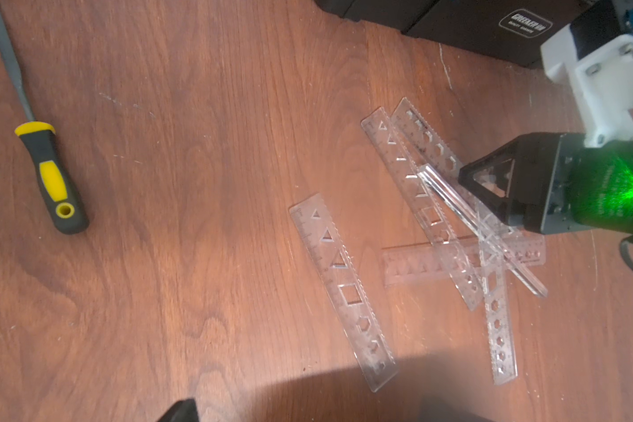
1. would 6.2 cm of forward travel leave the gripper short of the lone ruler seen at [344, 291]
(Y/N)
Y
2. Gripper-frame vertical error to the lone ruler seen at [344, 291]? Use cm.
6.5 cm down
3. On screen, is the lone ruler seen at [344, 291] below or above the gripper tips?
above
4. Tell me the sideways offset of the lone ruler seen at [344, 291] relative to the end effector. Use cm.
2.7 cm right
